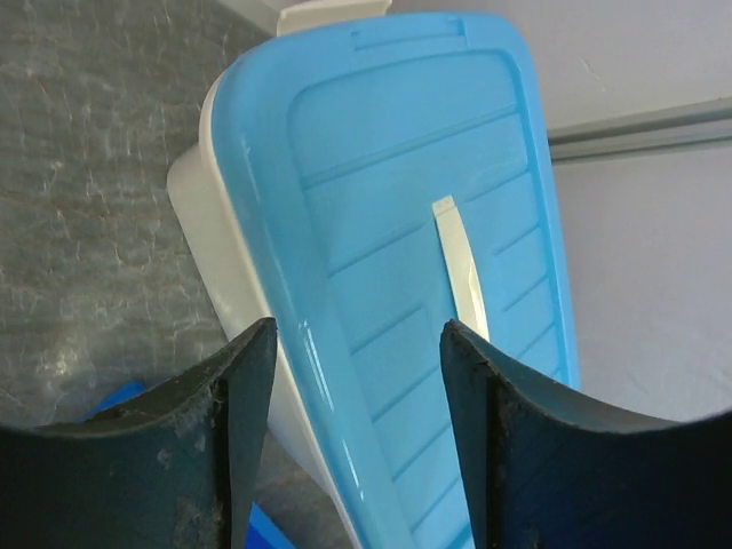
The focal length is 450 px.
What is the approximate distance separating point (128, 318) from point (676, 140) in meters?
0.48

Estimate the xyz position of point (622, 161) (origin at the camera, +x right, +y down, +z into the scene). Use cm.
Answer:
(25.5, -11.3, 43.8)

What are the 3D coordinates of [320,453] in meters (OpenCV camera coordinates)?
(-0.022, 0.092, 0.231)

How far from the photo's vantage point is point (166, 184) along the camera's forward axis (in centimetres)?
34.4

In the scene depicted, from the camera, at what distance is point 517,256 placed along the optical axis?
0.32 m

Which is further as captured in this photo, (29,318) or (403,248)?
(29,318)

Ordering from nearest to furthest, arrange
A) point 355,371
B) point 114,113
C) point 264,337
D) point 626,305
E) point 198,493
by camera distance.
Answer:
point 198,493
point 264,337
point 355,371
point 114,113
point 626,305

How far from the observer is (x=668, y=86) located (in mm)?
365

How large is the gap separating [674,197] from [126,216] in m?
0.46

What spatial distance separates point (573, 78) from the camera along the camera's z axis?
15.14 inches

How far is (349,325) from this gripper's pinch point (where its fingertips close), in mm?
83

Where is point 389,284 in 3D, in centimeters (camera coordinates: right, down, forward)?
(1.4, 0.4, 24.8)

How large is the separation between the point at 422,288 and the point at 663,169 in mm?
298

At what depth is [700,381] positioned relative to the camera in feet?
1.14

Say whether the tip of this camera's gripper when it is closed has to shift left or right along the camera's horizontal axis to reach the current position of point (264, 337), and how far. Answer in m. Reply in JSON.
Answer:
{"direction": "left", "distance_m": 0.027}

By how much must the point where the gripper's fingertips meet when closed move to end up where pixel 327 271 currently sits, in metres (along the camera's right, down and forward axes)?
(-0.016, -0.020, 0.072)

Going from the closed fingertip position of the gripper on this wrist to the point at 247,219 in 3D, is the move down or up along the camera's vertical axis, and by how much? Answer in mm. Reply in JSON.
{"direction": "up", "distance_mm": 42}

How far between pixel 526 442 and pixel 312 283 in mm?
153

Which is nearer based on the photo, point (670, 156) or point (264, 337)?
point (264, 337)

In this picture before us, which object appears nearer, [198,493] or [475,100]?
[198,493]

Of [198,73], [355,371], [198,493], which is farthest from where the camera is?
[198,73]

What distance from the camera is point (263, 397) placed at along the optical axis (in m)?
0.13

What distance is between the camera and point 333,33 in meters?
0.21

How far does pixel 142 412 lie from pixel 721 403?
1.340ft

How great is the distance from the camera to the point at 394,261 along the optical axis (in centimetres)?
24.9

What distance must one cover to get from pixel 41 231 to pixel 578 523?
1.138ft

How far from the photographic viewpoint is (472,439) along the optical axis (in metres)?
0.11
